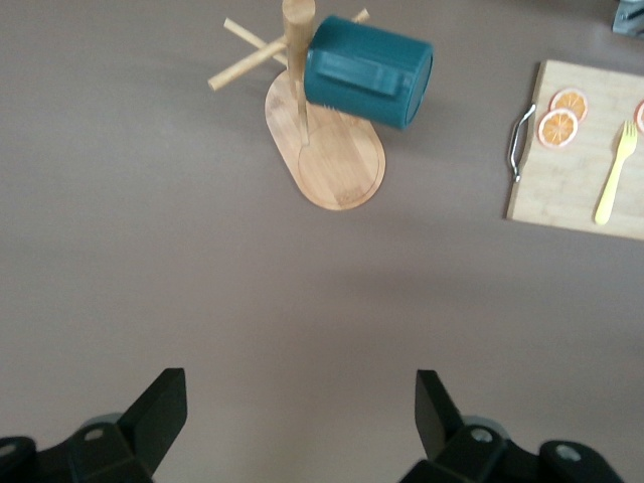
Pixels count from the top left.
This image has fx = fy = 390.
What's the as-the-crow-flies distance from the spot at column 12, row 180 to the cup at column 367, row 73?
53.9cm
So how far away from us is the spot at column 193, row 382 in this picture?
62.7cm
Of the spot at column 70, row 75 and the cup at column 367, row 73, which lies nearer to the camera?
the cup at column 367, row 73
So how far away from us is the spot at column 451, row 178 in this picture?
60.1cm
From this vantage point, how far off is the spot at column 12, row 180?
55.6cm
